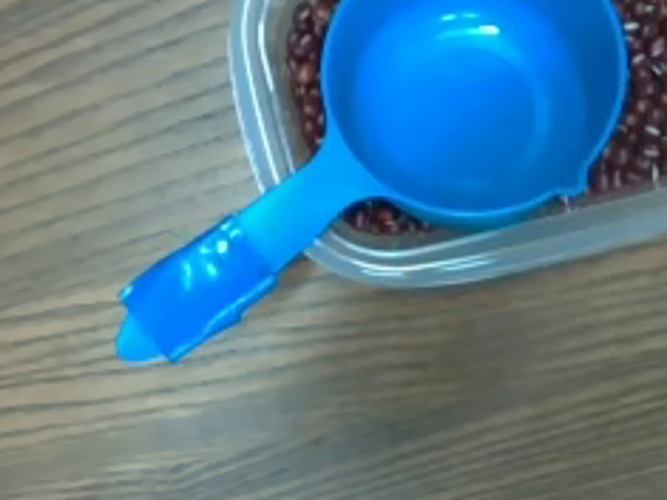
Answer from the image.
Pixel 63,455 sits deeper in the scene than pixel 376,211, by 60 millimeters.
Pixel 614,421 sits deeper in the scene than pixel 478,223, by 62 millimeters.
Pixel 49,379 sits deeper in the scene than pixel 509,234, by 73 millimeters.
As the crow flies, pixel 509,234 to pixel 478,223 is 10 millimeters.
